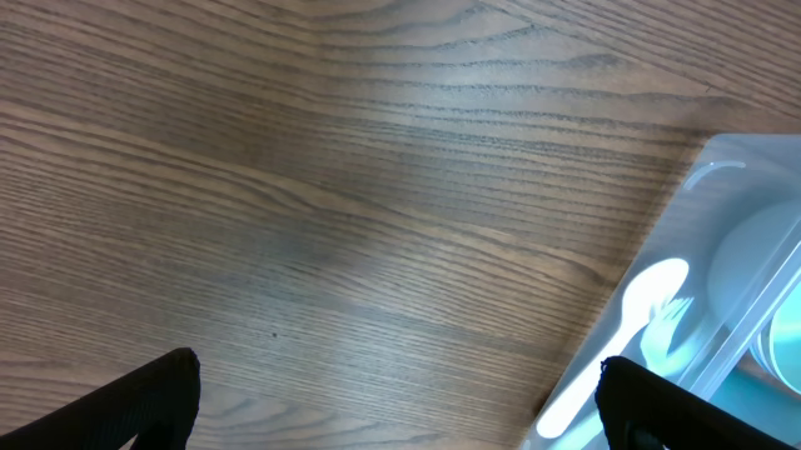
teleop check: sideways distance from claw to the white spoon at pixel column 652, row 289? right: 6.6 inches
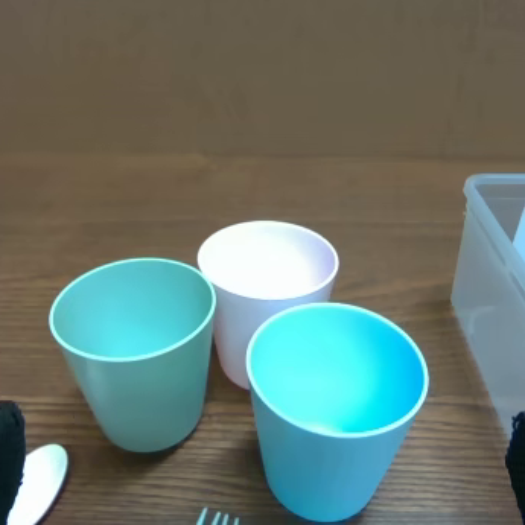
teleop check: sideways distance from claw to the white spoon at pixel column 44, row 469? left: 4.5 inches
